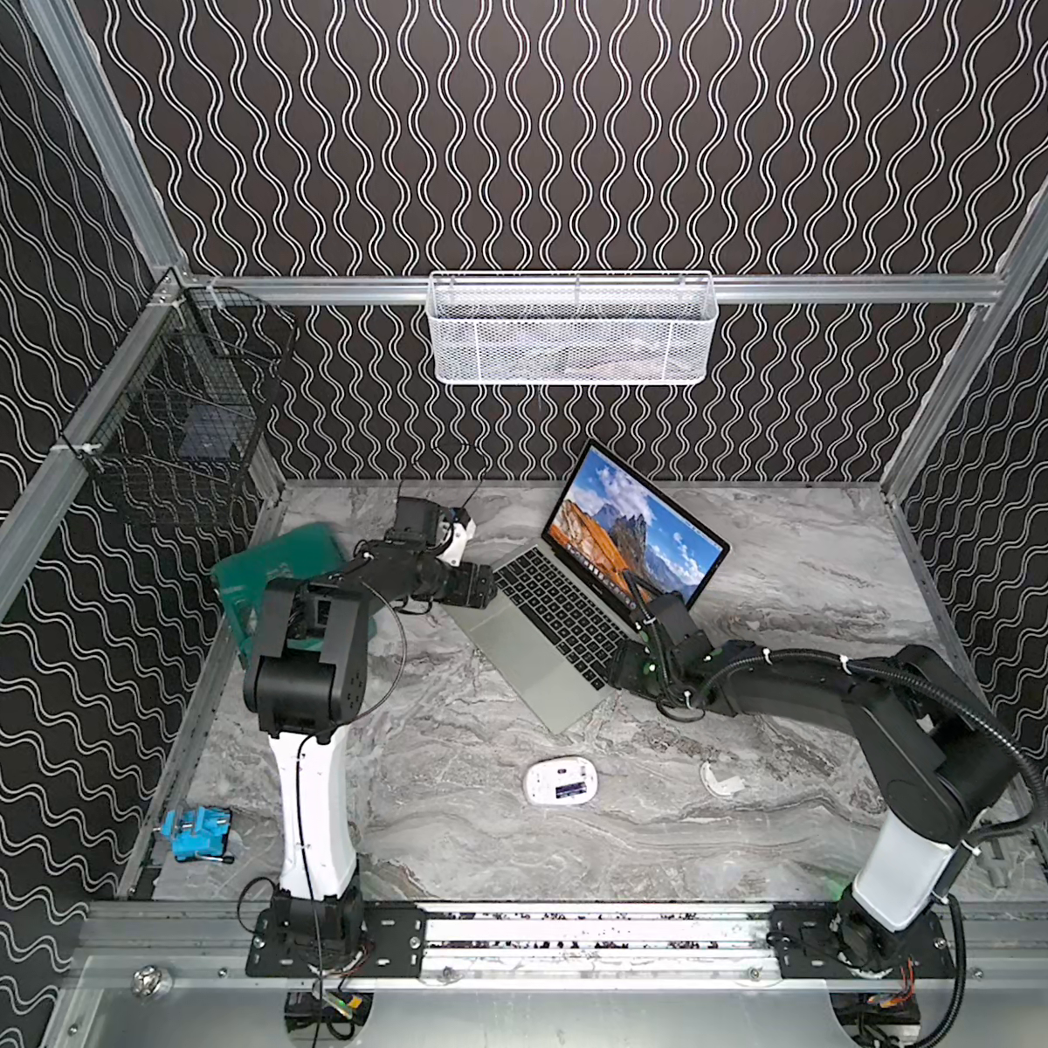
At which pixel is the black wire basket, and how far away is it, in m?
(193, 409), 1.004 m
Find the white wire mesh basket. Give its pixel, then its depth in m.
(507, 327), 1.040 m
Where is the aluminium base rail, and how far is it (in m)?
(450, 946), 0.768 m
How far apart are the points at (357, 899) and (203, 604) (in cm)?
57.5
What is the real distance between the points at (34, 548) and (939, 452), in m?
1.31
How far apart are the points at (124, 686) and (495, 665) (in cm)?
49.0
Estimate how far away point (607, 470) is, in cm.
103.4
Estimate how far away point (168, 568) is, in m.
0.95
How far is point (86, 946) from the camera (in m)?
0.77
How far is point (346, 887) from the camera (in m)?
0.67
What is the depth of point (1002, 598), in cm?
97.1
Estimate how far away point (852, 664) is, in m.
0.55
